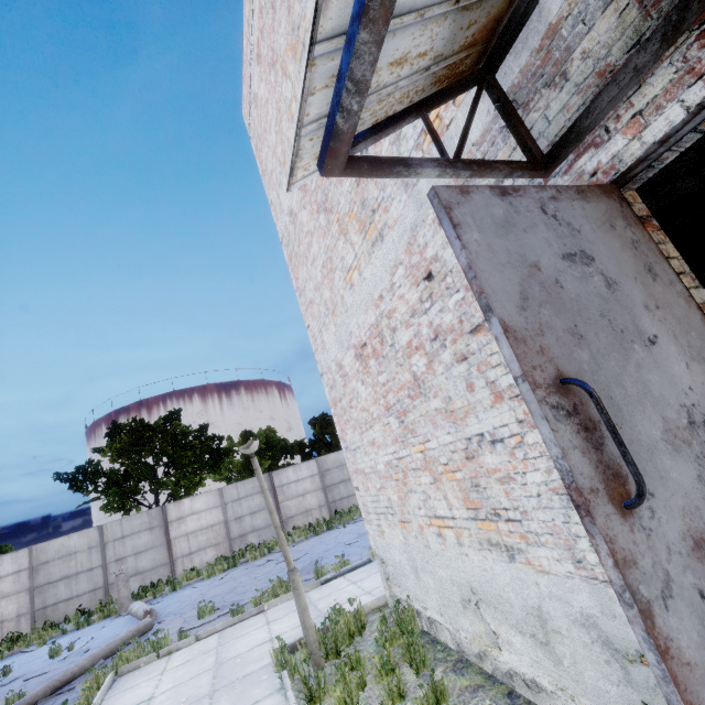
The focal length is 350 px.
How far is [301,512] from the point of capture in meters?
21.0

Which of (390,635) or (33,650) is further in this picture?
(33,650)

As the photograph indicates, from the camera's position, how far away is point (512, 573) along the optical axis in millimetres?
3160

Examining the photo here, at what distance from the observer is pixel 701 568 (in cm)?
108

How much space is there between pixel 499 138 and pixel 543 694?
4575 millimetres

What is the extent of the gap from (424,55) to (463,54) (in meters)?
0.53

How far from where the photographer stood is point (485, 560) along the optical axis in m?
3.49

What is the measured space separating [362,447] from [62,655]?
1231 cm

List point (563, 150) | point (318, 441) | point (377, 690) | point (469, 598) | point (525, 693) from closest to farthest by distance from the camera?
1. point (563, 150)
2. point (525, 693)
3. point (469, 598)
4. point (377, 690)
5. point (318, 441)

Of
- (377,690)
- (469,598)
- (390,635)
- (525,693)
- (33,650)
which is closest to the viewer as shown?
(525,693)

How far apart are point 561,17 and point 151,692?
32.4 ft

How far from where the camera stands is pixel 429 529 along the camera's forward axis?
14.5 feet

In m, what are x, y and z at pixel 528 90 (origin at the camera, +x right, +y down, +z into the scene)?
(1.10, -1.64, 2.21)

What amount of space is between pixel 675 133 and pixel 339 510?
22.9m

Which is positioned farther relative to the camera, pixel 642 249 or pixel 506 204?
pixel 642 249

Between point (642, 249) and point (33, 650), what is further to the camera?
point (33, 650)

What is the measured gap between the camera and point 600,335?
4.50 ft

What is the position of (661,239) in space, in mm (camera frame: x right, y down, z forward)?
(1686, -616, 1924)

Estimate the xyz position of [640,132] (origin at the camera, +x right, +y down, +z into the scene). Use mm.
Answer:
(1416, -1080, 1732)

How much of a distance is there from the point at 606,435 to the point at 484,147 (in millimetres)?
2289

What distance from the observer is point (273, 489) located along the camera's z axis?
21.0 m

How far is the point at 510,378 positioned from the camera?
2.77 metres

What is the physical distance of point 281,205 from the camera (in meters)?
7.98
